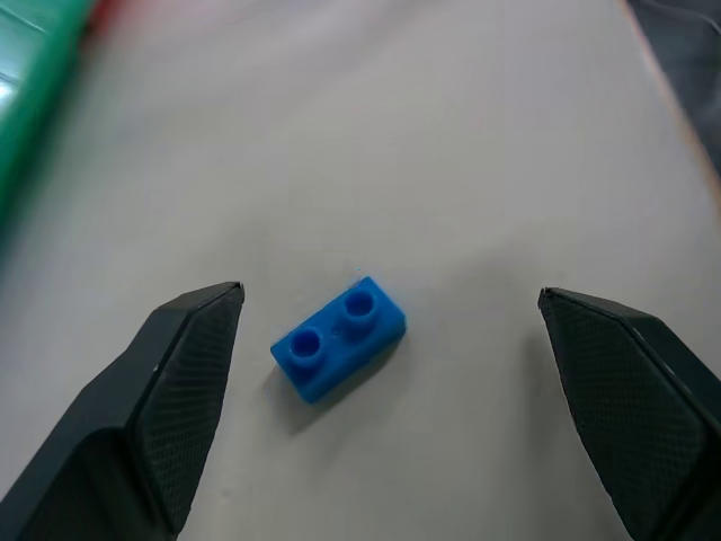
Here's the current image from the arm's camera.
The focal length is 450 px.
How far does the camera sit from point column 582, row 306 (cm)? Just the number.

8.6

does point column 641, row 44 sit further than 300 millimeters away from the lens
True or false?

False

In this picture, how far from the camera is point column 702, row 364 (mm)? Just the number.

64

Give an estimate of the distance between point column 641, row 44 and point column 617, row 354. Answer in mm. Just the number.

126

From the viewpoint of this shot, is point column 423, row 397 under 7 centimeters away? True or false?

False

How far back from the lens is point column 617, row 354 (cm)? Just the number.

7.3

